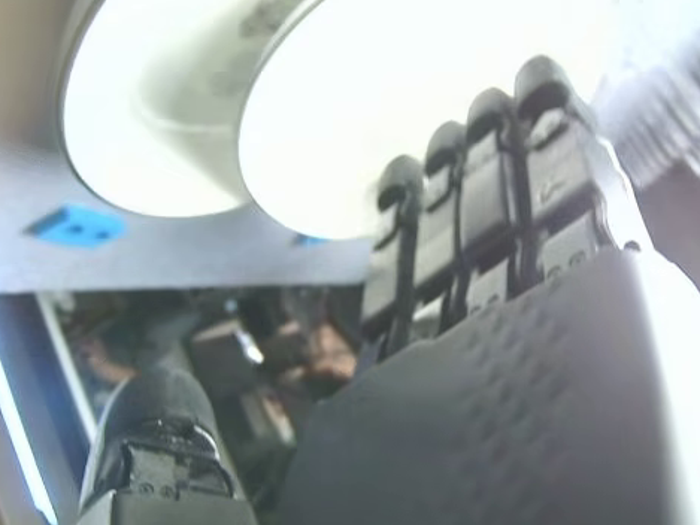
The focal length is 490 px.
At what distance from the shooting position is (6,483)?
485 millimetres

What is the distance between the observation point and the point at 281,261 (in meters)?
0.586

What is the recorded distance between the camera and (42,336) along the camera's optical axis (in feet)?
1.943

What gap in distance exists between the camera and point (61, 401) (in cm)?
56.9

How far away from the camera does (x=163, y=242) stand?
38.5cm

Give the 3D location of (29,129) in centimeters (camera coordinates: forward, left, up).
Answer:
(21.8, 13.0, 5.5)

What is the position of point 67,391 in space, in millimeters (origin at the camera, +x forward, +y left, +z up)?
(581, 307, -142)

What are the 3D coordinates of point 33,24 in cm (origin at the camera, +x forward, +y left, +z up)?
(17.2, 10.3, 7.8)

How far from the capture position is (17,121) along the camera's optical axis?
21.1 centimetres

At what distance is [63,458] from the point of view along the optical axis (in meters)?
0.538

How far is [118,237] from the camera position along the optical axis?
0.344m

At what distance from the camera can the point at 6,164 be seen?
0.762 ft
